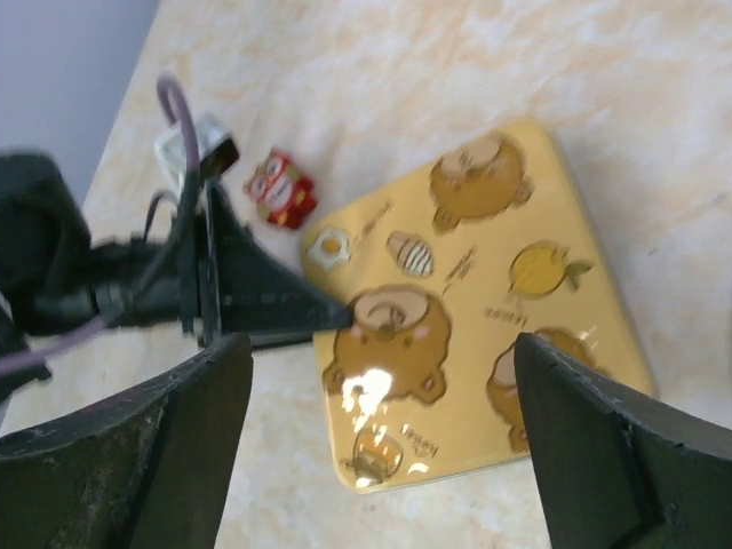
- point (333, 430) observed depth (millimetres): 309
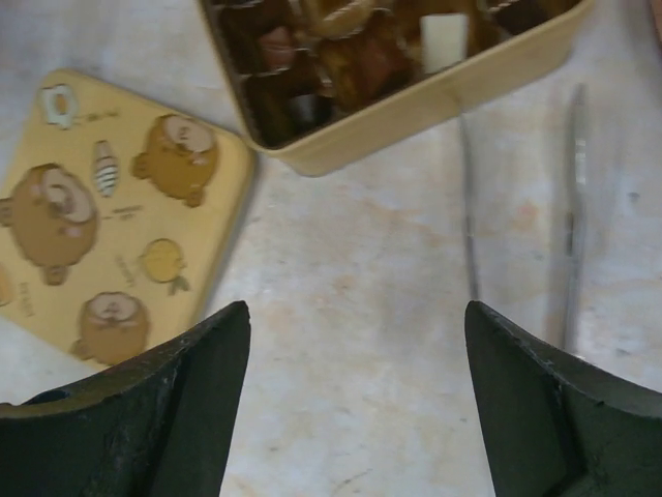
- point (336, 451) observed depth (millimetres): 271
